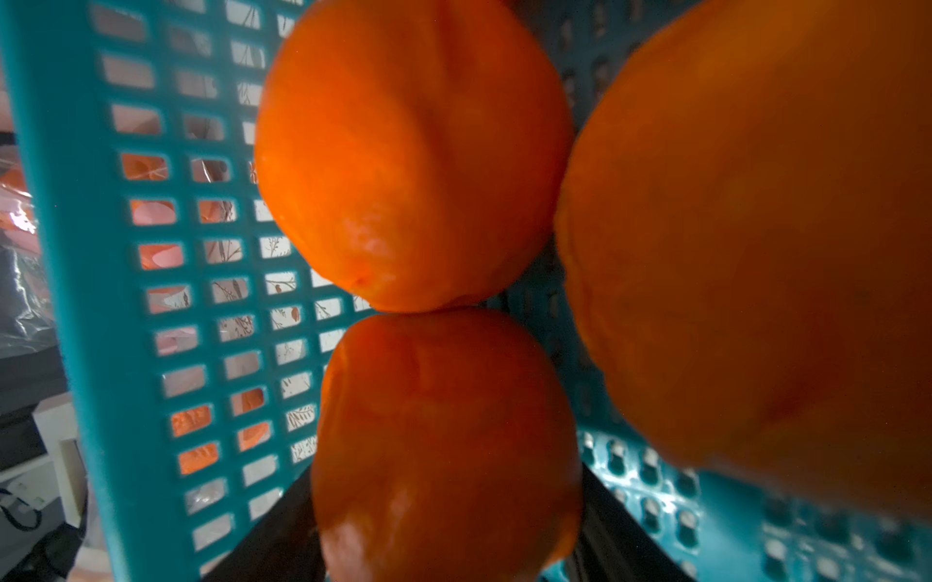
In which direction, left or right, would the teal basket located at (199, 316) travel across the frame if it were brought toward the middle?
Right.
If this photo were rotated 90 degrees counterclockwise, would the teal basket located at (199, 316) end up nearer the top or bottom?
Bottom.
